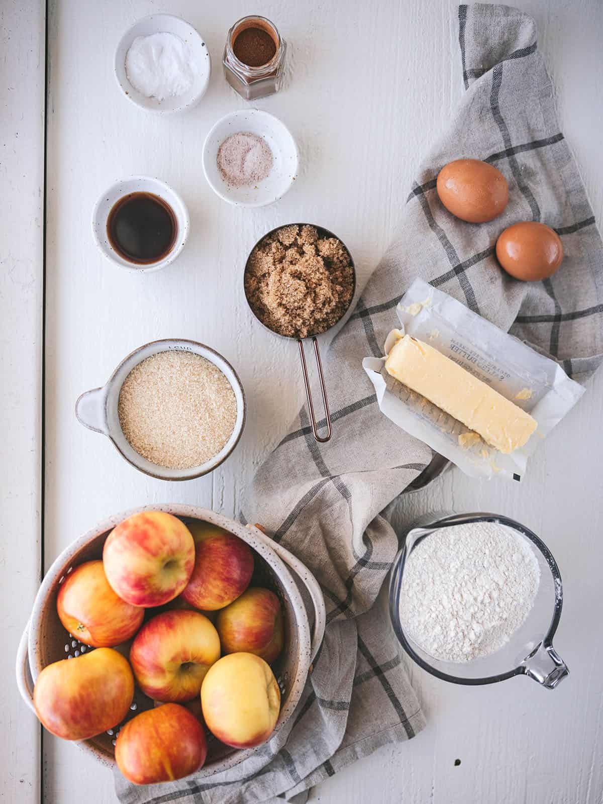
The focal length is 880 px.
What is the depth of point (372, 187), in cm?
72.1
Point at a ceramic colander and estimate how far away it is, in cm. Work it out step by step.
Pixel: (265, 573)
Edges: (24, 633), (323, 618)
Apparent size = √((323 - 24)² + (633 - 618)²) = 299 px
Actual size ≈ 20.1 cm
Depth = focal length × actual size / apparent size = 880 × 20.1 / 299 = 59.2 cm
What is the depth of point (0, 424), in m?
0.693
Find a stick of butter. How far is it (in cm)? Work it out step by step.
Pixel: (459, 393)
Edges: (393, 348), (526, 440)
Apparent size = √((526 - 393)² + (440 - 348)²) = 162 px
Actual size ≈ 12.2 cm
Depth = focal length × actual size / apparent size = 880 × 12.2 / 162 = 66.3 cm
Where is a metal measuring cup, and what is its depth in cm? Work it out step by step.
Pixel: (309, 336)
Edges: (296, 223), (320, 442)
Apparent size = √((320 - 296)² + (442 - 223)²) = 220 px
Actual size ≈ 17.0 cm
Depth = focal length × actual size / apparent size = 880 × 17.0 / 220 = 68.0 cm
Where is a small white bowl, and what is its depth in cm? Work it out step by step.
Pixel: (188, 39)
Edges: (152, 14), (178, 111)
Apparent size = √((178 - 152)² + (111 - 14)²) = 100 px
Actual size ≈ 7.9 cm
Depth = focal length × actual size / apparent size = 880 × 7.9 / 100 = 69.5 cm
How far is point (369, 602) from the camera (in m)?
0.674
